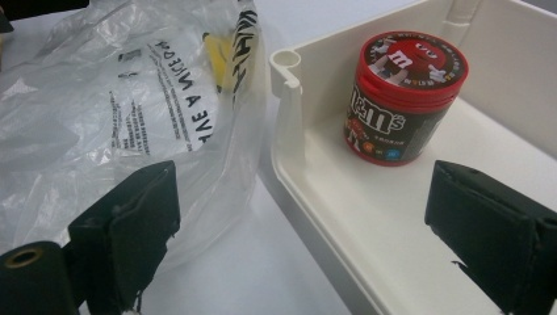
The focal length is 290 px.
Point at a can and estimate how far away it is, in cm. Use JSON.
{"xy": [400, 99], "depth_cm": 16.5}
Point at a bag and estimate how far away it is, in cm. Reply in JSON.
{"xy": [118, 99], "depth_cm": 26.4}
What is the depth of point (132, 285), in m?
0.067
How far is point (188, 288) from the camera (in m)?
0.168
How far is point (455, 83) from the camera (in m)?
0.160
